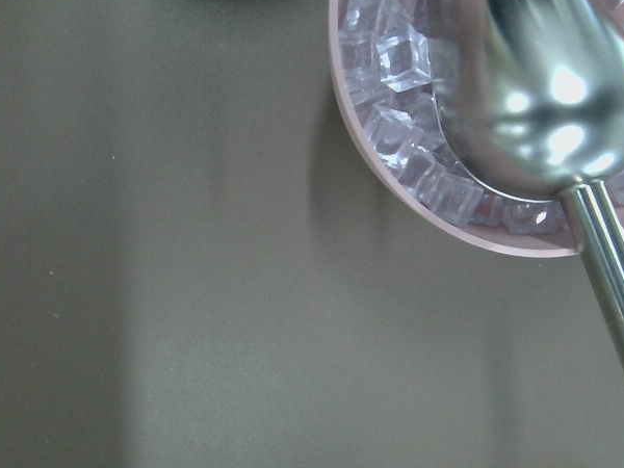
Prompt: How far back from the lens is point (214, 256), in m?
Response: 0.29 m

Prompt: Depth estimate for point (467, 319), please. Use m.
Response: 0.32 m

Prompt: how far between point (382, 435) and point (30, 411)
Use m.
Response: 0.22 m

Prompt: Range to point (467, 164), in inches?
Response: 9 in

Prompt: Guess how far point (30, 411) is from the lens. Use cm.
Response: 28 cm

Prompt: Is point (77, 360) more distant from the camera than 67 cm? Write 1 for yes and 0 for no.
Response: 0

